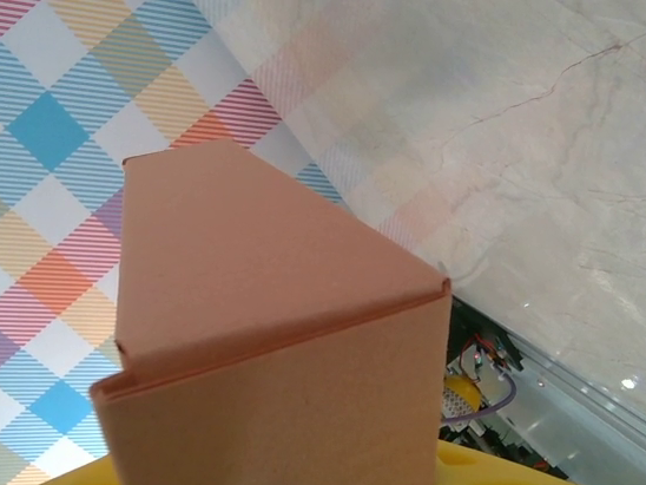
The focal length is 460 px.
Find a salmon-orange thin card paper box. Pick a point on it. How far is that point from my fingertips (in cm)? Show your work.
Where the fingertips would meet: pixel (302, 459), depth ≈ 9.3 cm
Salmon-orange thin card paper box: pixel (270, 410), depth ≈ 5.3 cm
Forward = object depth − fingertip depth = 5.3 − 9.3 = -4.0 cm
Right of the fingertips ≈ -0.4 cm
Down from the fingertips ≈ -2.1 cm
Total distance = √(forward² + right² + down²) = √((-4.0)² + (-0.4)² + (-2.1)²) = 4.5 cm
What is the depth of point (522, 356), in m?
0.51
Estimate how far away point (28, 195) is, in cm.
73.3
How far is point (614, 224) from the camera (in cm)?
20.2
